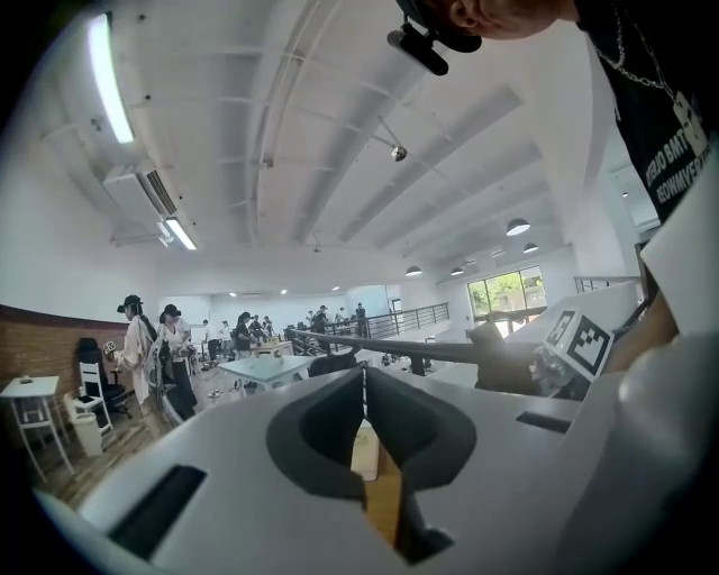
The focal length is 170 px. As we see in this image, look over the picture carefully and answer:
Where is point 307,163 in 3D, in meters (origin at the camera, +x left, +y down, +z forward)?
(0.771, -1.815, 2.126)

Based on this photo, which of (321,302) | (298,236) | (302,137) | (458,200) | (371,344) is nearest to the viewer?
(371,344)

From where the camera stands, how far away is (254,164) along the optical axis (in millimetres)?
1716

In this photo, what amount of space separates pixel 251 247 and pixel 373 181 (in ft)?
10.81

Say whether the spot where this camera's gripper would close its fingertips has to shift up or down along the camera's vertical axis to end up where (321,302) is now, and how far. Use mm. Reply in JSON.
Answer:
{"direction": "down", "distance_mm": 508}

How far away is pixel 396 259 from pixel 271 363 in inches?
188.11

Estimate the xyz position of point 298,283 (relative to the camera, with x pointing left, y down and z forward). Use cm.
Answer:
(159.7, -7.2, 427.2)

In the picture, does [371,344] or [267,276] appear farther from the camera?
[267,276]

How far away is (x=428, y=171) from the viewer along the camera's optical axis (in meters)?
2.46

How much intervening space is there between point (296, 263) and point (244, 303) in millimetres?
2356

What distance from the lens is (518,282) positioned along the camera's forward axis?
177.34 inches

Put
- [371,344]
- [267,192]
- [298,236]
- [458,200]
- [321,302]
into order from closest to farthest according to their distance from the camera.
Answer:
[371,344], [267,192], [458,200], [298,236], [321,302]

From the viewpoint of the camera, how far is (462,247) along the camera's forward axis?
5.34 metres

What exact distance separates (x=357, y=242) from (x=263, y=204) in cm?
286.9

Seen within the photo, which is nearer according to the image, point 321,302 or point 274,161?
point 274,161

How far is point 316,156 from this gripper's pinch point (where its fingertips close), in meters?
2.79

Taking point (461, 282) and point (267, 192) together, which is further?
point (461, 282)

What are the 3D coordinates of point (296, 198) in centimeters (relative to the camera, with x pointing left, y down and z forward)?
(118.1, -164.1, 284.4)

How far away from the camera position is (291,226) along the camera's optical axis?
3.71m

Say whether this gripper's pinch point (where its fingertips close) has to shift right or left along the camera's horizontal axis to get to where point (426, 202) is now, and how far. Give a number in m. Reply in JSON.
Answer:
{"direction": "right", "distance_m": 1.562}

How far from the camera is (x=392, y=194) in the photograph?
3.15 meters

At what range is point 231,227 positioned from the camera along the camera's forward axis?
3.00m

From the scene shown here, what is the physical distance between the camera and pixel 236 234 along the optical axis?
10.664 ft

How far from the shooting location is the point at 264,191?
7.978 ft

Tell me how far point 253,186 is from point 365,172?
1.81 m

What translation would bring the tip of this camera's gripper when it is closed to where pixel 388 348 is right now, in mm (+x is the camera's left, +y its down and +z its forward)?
(-170, 338, 909)

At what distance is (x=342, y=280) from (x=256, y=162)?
3472 millimetres
